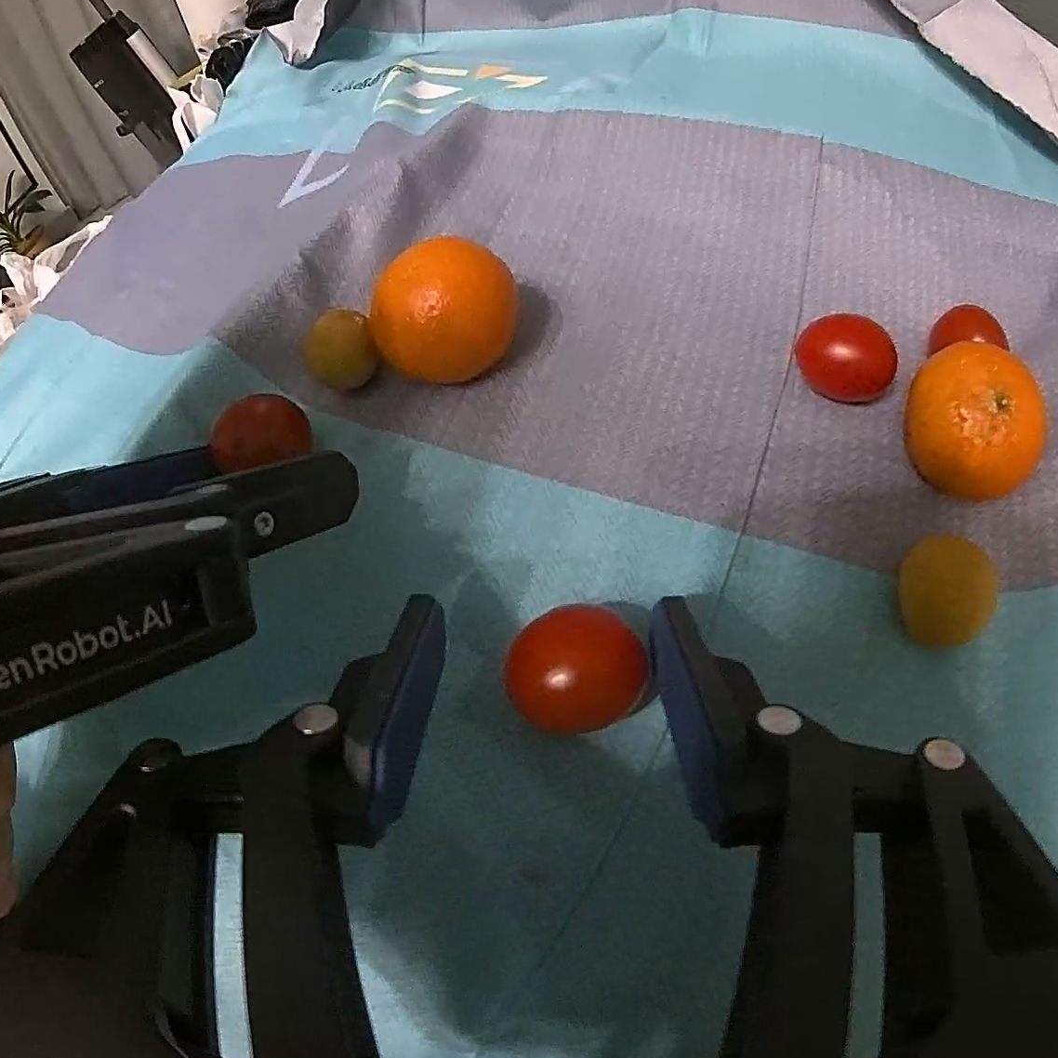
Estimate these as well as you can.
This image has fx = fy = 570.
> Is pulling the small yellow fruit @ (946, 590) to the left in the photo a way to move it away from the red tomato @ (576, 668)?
No
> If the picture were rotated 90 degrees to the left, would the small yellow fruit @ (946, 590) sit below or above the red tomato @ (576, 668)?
Above
